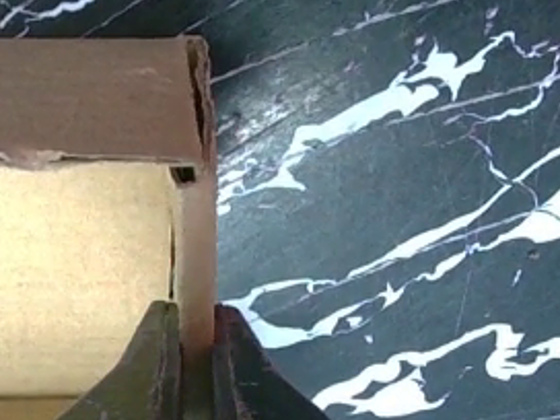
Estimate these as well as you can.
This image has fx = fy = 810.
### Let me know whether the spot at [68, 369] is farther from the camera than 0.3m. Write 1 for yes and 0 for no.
0

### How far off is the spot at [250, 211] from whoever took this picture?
approx. 16.9cm

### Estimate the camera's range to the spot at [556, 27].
approx. 15.7cm

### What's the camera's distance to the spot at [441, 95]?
approx. 16.1cm

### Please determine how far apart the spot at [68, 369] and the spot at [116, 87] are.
approx. 9.1cm

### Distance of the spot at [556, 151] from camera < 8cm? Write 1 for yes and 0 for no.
0

